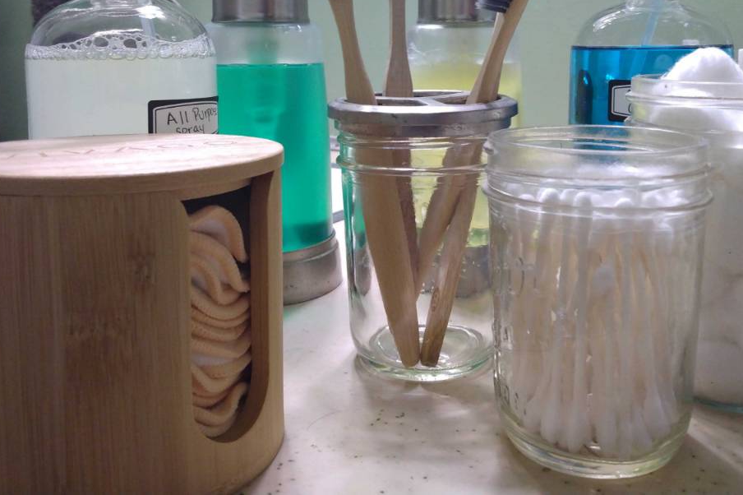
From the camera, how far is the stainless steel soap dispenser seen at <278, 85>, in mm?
Somewhere near 436 mm.
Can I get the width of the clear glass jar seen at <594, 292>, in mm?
Close to 63 mm.
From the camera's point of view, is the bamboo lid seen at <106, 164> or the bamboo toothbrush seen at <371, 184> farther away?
The bamboo toothbrush, it's more distant.
